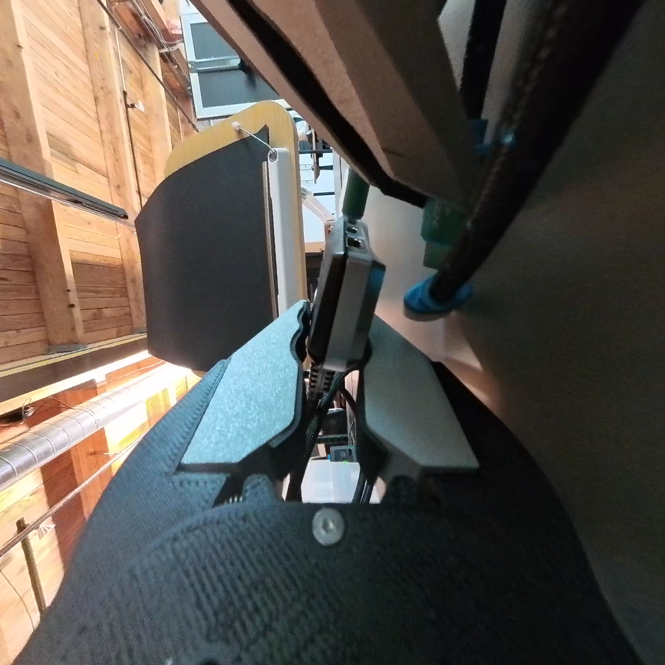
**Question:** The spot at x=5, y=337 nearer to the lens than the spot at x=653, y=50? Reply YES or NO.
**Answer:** NO

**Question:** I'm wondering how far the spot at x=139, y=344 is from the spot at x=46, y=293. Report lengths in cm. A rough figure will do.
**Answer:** Straight line: 88 centimetres.

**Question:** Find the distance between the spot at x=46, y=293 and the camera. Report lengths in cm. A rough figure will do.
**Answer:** Estimated at 266 centimetres.

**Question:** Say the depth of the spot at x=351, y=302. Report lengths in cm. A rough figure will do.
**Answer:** It's about 8 centimetres away.

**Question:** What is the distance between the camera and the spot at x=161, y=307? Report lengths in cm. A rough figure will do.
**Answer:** I'd say 50 centimetres.

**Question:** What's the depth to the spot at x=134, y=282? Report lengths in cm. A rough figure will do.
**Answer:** Maybe 389 centimetres.

